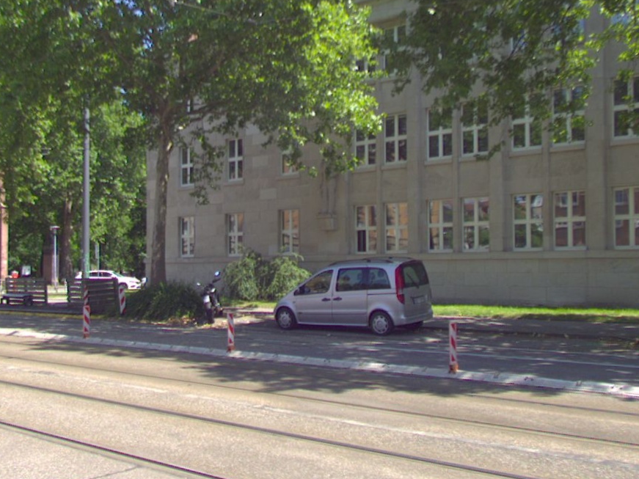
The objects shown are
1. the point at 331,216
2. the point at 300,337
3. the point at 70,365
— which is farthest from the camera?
the point at 331,216

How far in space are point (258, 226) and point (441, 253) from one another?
347 inches

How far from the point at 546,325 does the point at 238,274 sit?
45.2ft

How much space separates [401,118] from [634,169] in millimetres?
9423

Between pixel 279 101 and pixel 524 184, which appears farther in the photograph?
pixel 524 184

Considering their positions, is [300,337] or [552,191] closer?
[300,337]

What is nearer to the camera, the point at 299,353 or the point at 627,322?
the point at 299,353

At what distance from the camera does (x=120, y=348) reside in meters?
13.9

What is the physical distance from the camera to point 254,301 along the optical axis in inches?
1159

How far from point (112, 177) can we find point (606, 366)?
56497 mm

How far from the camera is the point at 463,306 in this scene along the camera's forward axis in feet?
86.1

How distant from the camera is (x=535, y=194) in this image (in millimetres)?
26797

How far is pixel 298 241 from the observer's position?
32.1 metres

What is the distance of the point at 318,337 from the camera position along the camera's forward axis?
60.8 ft

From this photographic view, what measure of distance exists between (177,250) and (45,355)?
2423 cm

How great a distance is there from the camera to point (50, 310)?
27.6m

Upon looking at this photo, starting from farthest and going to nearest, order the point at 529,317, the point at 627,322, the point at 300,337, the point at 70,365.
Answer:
the point at 529,317 > the point at 627,322 > the point at 300,337 > the point at 70,365

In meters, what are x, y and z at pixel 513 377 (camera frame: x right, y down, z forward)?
(2.68, 1.87, 10.64)

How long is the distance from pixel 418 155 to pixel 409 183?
44.0 inches

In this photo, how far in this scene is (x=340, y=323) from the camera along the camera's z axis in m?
18.5

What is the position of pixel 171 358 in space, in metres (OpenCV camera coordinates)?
(-2.53, 1.97, 12.25)

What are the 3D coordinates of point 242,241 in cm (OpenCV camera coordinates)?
(-364, 11, 3397)

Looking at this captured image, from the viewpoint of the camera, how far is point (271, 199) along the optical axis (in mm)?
33049
